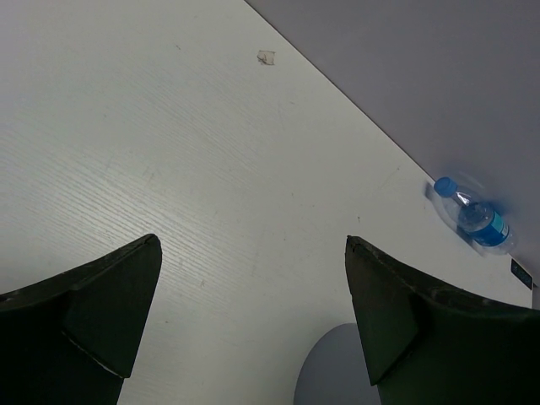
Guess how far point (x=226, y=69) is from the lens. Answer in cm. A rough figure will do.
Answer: The depth is 41 cm.
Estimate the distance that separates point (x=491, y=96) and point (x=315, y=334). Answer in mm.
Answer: Roughly 387 mm in a straight line.
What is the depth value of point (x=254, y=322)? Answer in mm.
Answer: I'd say 380 mm.
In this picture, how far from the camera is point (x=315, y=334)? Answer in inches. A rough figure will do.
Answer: It's 17 in away.
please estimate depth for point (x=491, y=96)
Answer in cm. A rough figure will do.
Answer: The camera is 43 cm from point (x=491, y=96).
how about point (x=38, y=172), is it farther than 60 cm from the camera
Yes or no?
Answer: no
